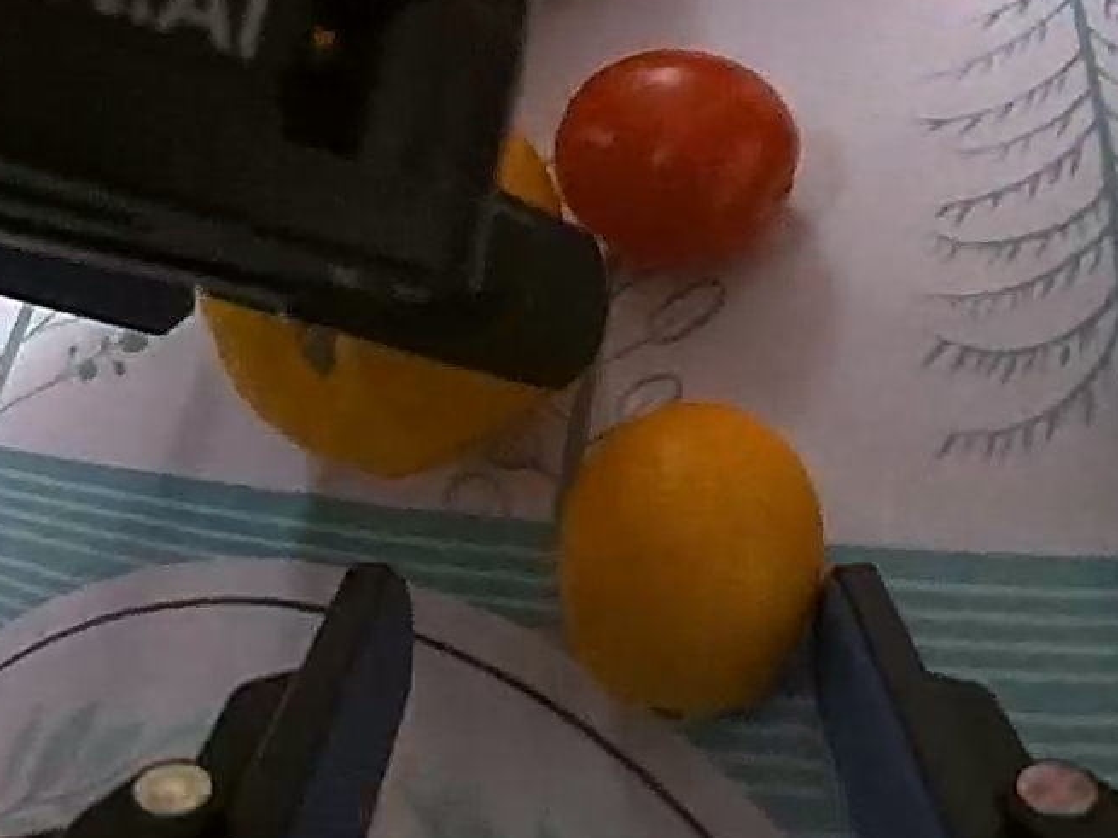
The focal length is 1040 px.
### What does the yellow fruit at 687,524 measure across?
~3.0 centimeters

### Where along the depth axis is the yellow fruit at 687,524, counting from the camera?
~11.1 centimeters

